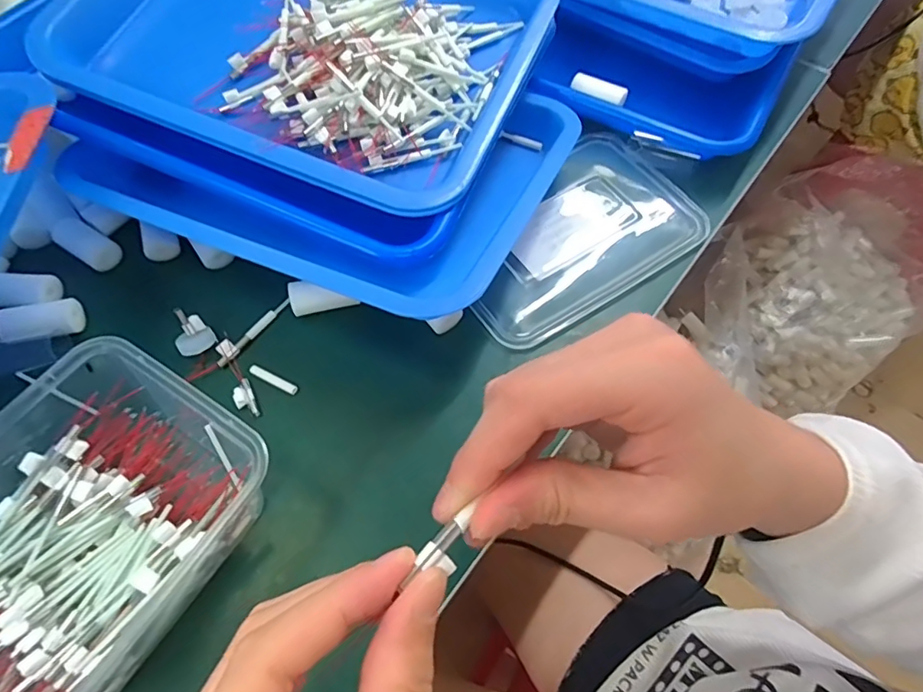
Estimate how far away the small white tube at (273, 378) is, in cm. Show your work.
Opposite edges: (249, 367), (297, 392)
Actual size ~ 3.1 cm
Size in the image = sqrt((297 - 249)**2 + (392 - 367)**2) = 54 px
Focal length ~ 530 px
Depth = focal length * actual size / size in the image = 530 * 3.1 / 54 = 30.4 cm
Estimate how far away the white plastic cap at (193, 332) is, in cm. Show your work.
Opposite edges: (181, 309), (181, 355)
Actual size ~ 2.7 cm
Size in the image = 355 - 309 = 46 px
Depth = focal length * actual size / size in the image = 530 * 2.7 / 46 = 31.1 cm
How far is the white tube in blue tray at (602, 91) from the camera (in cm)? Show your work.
Opposite edges: (572, 79), (626, 98)
Actual size ~ 4.3 cm
Size in the image = sqrt((626 - 572)**2 + (98 - 79)**2) = 57 px
Depth = focal length * actual size / size in the image = 530 * 4.3 / 57 = 40.0 cm
